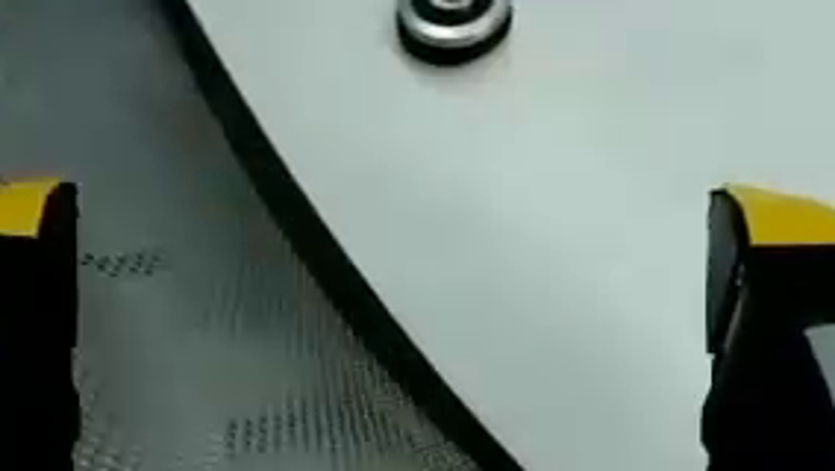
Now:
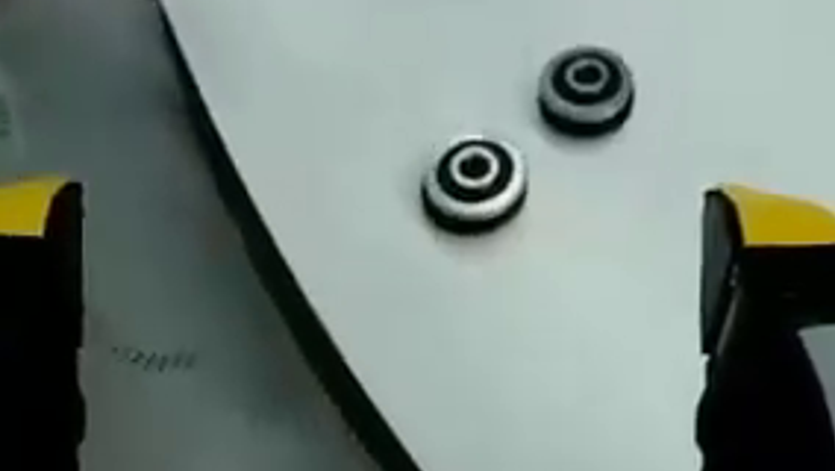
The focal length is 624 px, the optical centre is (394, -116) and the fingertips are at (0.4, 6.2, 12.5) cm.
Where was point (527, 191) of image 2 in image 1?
[511, 13]
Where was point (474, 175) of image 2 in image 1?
out of view
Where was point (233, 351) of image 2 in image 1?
[208, 241]
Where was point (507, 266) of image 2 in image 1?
[493, 95]
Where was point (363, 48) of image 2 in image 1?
out of view
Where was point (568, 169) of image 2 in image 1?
out of view
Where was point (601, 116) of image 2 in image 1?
out of view
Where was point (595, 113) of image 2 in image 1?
out of view
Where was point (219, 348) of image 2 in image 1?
[193, 242]
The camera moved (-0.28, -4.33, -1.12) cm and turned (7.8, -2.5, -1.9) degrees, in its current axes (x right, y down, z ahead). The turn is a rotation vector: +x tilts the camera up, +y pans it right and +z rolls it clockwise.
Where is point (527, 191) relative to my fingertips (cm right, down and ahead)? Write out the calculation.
In image 1: (511, 13)
Lens distortion: too large to triangulate
Estimated depth ≈ 22.7 cm
Right of the camera ≈ 5.4 cm
Down from the camera ≈ 12.4 cm
Offset = (right, down, depth) - fingertips = (5.4, 12.4, 22.7) - (0.4, 6.2, 12.5) = (5.0, 6.2, 10.2) cm
Between the fingers? no
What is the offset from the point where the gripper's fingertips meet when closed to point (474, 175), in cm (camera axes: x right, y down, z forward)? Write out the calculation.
In image 1: out of view, so can't triangulate
Estimated depth ≈ 22.7 cm
Right of the camera ≈ 3.2 cm
Down from the camera ≈ 11.5 cm
Offset = (right, down, depth) - fingertips = (3.2, 11.5, 22.7) - (0.4, 6.2, 12.5) = (2.8, 5.3, 10.2) cm
Between the fingers? no
